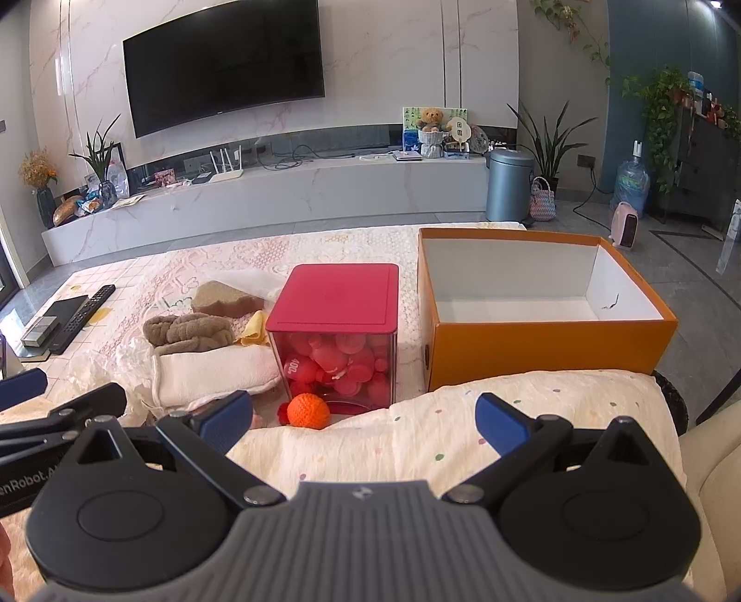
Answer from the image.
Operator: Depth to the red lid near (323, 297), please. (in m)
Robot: Estimated at 0.332 m.
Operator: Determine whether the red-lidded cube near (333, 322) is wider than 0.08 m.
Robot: yes
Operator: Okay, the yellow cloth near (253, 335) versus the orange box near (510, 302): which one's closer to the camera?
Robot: The yellow cloth.
